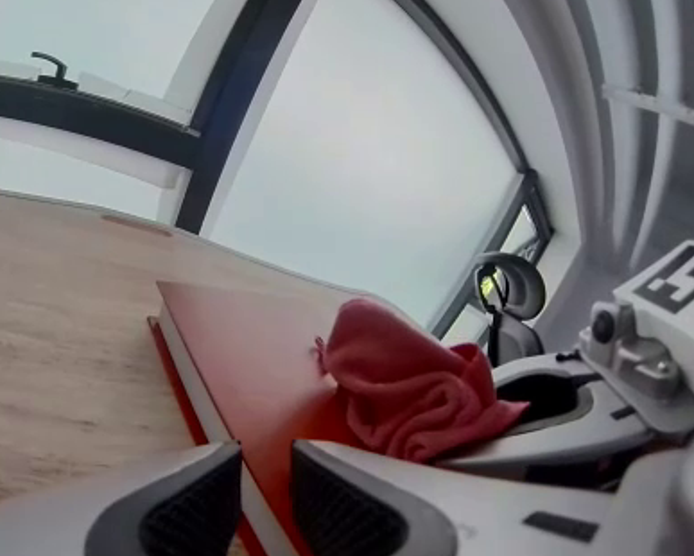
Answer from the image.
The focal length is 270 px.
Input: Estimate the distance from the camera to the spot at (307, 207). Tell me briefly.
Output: About 0.97 meters from the camera.
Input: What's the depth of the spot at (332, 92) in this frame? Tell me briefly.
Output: About 0.85 meters.
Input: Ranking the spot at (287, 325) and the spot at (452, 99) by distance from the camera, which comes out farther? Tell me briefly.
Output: The spot at (452, 99) is the farther one.
